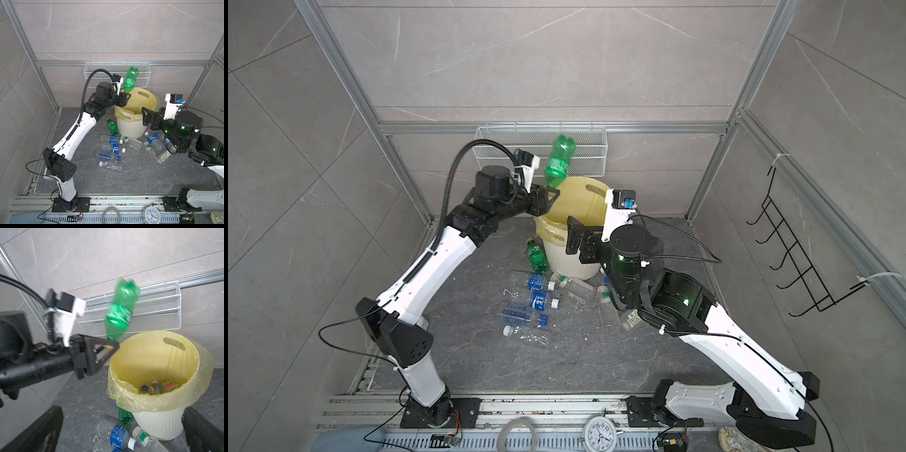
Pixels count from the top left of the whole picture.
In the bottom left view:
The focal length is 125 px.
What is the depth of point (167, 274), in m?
0.483
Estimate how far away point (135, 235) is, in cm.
43.9
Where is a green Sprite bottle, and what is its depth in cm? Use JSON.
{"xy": [122, 311], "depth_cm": 25.8}
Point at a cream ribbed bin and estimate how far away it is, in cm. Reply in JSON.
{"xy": [160, 421], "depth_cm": 35.8}
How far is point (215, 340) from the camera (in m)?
0.580
